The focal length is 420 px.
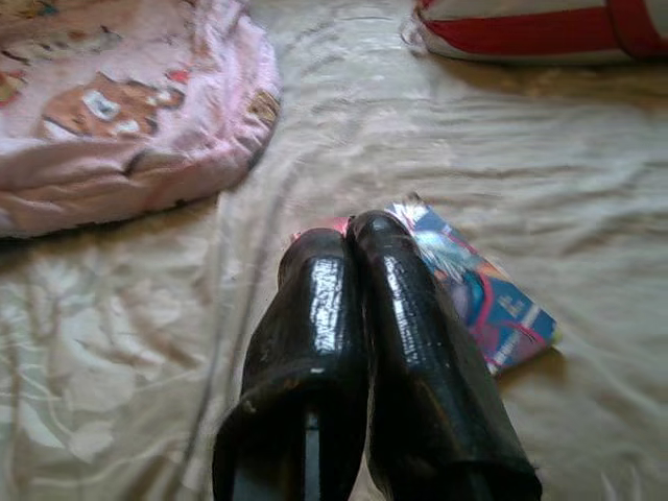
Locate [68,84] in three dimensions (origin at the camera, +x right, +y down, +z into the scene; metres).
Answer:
(-0.428, -0.268, 0.680)

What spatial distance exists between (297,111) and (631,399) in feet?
1.775

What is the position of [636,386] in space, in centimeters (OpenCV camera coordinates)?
(22.4, 10.2, 30.1)

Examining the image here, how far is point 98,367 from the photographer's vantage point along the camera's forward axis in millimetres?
324

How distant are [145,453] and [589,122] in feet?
2.204

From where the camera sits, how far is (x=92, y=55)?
30.66 inches

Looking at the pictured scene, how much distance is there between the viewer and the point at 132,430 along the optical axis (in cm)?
28.7

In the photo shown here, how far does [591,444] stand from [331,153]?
415 millimetres

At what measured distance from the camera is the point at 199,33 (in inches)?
31.43

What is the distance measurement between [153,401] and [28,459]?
0.081 metres

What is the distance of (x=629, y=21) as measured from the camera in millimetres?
637

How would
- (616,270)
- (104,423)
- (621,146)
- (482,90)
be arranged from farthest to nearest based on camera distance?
(482,90), (621,146), (616,270), (104,423)

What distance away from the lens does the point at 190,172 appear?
45.7 centimetres

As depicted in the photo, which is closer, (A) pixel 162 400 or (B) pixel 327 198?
(A) pixel 162 400

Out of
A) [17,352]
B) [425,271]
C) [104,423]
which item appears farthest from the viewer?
[17,352]

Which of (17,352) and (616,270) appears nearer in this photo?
(17,352)

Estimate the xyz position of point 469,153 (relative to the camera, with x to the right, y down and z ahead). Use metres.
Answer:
(0.184, -0.123, 0.545)

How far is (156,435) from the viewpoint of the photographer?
11.17 inches

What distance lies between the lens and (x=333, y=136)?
0.587 meters

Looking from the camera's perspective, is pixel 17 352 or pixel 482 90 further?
pixel 482 90

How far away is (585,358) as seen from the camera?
0.320 metres

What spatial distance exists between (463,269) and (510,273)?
0.047m

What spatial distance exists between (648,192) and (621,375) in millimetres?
267
